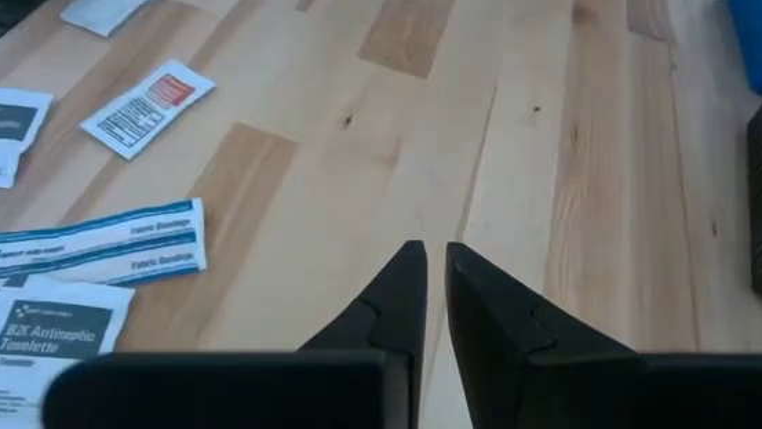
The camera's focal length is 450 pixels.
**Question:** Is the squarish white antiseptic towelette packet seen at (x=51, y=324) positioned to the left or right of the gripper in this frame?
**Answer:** left

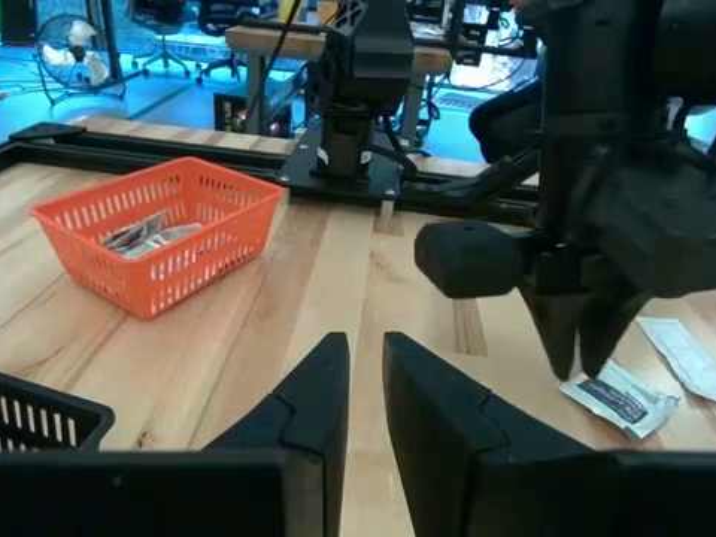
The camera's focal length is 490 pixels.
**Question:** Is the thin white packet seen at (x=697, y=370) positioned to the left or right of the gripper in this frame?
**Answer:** right

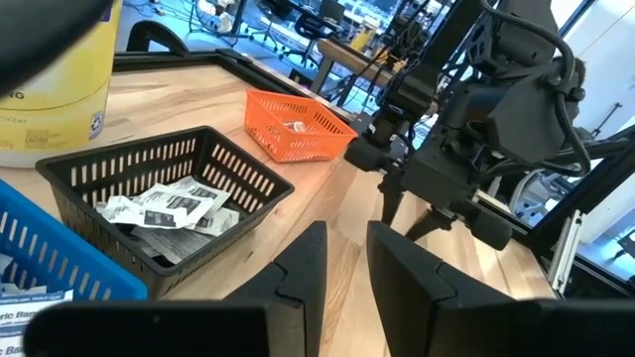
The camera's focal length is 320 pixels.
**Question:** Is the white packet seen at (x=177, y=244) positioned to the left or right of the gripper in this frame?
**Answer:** left

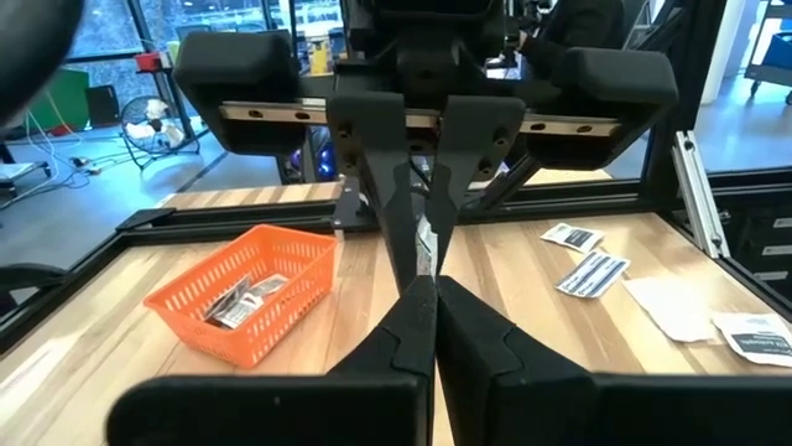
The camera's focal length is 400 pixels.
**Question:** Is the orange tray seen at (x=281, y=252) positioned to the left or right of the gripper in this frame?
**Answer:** left

